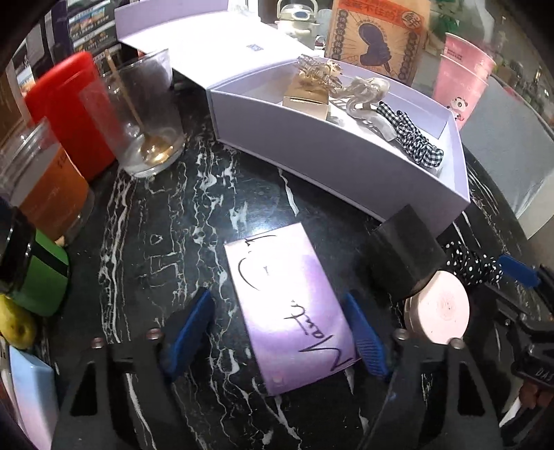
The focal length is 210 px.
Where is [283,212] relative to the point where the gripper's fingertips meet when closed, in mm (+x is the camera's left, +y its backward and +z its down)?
(-5, -23, -51)

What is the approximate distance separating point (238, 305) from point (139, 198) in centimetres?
13.2

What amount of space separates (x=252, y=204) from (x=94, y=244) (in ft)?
0.48

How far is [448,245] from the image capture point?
0.369 feet

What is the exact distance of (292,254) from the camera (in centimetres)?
12.4

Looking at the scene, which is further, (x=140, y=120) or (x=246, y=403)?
(x=140, y=120)

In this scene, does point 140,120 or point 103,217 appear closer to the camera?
point 140,120

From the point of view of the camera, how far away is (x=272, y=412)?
3.39 inches

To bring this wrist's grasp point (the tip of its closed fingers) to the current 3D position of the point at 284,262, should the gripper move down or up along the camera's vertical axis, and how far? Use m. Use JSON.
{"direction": "up", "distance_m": 0.018}

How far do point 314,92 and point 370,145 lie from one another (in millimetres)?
119

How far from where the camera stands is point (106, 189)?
0.17 metres

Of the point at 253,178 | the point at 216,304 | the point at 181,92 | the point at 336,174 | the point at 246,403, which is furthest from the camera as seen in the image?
the point at 181,92

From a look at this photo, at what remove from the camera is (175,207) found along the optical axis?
6.12 inches

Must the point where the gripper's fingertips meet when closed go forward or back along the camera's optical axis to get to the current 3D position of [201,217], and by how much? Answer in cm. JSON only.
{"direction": "forward", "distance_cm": 2.0}

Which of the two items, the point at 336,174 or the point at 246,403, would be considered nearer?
the point at 246,403

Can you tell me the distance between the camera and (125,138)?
0.13 m

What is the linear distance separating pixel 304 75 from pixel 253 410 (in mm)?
289

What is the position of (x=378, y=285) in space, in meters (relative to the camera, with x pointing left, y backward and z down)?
(-0.066, -0.124, 0.034)

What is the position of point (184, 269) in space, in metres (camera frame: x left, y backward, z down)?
(0.060, -0.129, 0.023)

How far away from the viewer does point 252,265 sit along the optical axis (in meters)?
0.12

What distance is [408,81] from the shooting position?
23.2cm

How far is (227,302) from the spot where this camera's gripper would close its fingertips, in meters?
0.03

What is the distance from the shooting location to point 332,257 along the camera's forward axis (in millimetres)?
135

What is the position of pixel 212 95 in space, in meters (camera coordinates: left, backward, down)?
(0.057, -0.154, -0.123)

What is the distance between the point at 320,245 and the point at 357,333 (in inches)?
2.58

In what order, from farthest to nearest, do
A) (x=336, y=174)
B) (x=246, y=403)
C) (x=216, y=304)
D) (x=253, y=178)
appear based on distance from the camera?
(x=253, y=178) → (x=336, y=174) → (x=216, y=304) → (x=246, y=403)

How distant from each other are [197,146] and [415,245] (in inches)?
8.28
